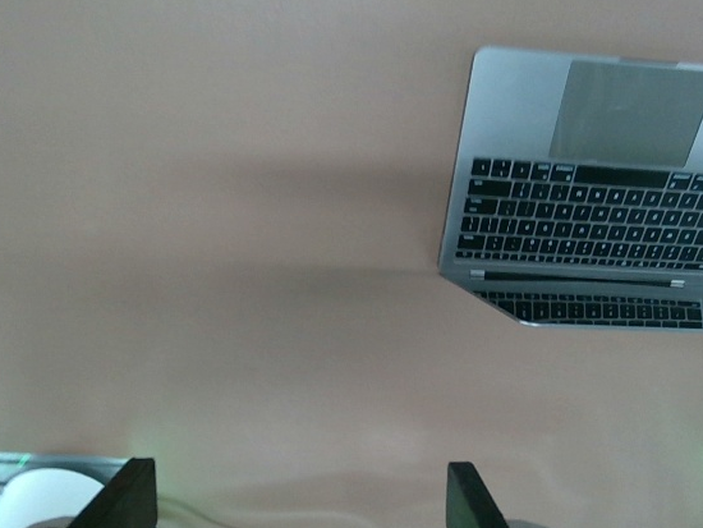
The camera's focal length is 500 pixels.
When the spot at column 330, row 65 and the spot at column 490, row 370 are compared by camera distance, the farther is the spot at column 490, row 370.
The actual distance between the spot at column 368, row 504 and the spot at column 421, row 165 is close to 44.7cm.
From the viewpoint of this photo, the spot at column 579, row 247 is 50.7cm away.
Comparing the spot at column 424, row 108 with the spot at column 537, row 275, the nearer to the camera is the spot at column 424, row 108.
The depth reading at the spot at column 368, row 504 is 64.1cm.
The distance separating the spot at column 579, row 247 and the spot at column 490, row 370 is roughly 16.7cm.
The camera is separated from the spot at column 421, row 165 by 46.4cm.
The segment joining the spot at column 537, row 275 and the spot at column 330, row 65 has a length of 29.2cm.
